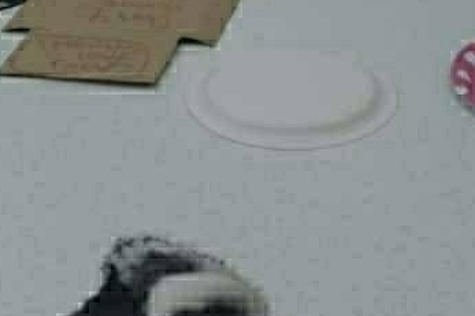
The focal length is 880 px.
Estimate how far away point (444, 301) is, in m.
0.63
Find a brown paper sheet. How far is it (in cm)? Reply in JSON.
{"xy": [104, 22], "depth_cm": 101.1}
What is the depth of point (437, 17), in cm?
101.0
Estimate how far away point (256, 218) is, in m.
0.72
